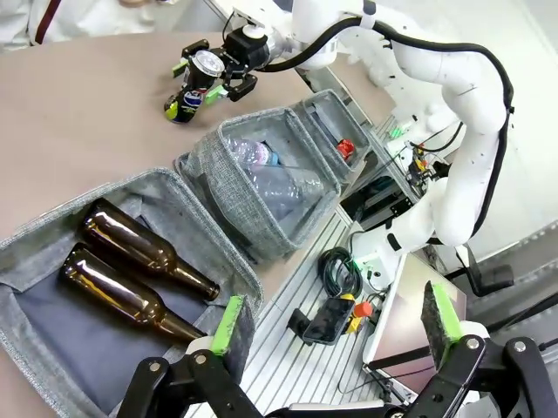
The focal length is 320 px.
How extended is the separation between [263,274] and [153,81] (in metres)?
0.414

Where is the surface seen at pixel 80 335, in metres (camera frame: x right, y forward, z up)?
(-0.215, 0.278, -0.132)

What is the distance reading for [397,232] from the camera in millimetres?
885

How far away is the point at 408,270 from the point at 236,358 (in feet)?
3.413

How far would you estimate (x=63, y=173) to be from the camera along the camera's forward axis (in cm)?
34.6

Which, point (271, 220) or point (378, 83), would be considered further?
point (378, 83)

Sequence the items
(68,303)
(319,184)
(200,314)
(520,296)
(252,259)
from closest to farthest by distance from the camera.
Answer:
1. (68,303)
2. (200,314)
3. (252,259)
4. (319,184)
5. (520,296)

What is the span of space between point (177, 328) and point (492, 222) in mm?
3368

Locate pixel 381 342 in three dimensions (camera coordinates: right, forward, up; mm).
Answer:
(277, 780, -350)

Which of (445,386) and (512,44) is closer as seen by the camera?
(445,386)

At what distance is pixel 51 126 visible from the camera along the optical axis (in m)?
0.353

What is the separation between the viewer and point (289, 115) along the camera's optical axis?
650 millimetres

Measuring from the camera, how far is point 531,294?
6.384ft

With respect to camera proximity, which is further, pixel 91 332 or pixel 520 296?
pixel 520 296

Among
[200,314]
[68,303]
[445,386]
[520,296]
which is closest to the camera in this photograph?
[445,386]

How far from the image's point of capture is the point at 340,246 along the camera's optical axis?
989 millimetres

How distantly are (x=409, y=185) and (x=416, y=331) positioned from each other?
47.43 inches

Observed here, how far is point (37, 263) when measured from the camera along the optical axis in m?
0.273

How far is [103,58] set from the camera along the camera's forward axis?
18.45 inches

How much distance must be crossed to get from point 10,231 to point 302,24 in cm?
56.6

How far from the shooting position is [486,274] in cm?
205.0

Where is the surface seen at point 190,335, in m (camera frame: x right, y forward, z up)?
(-0.103, 0.339, -0.142)

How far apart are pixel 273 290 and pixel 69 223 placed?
13.21 inches
